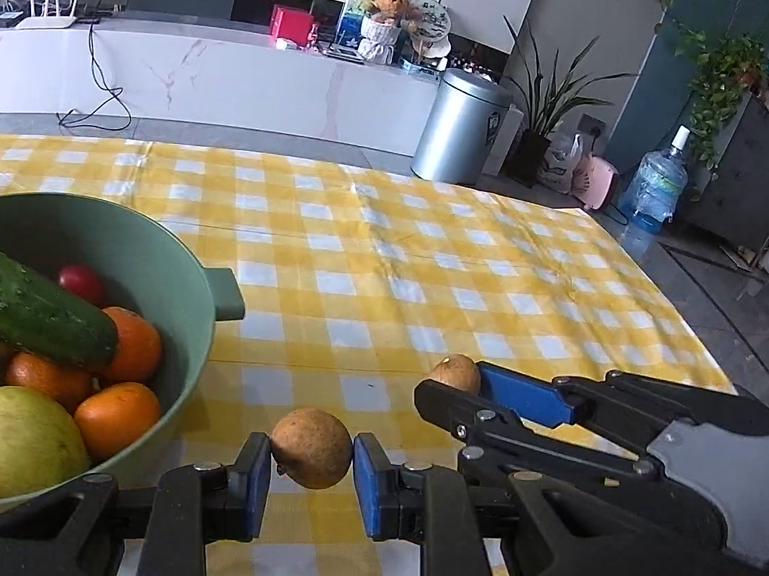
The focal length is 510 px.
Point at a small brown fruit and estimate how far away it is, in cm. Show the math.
Pixel: (312, 447)
Opposite edges: (294, 481), (329, 413)
Size in pixels = √((329 − 294)² + (481 − 413)²) = 76 px
Actual size ≈ 2.3 cm
Distance = focal length × actual size ÷ size in pixels = 510 × 2.3 ÷ 76 = 15.4 cm
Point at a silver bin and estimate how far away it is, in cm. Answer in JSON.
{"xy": [461, 125], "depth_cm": 153.0}
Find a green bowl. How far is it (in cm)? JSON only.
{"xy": [187, 280], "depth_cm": 24.8}
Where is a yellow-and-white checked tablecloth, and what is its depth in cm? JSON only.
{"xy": [451, 280], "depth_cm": 44.9}
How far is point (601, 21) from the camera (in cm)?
173.3
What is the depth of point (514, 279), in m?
0.48
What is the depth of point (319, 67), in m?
1.55
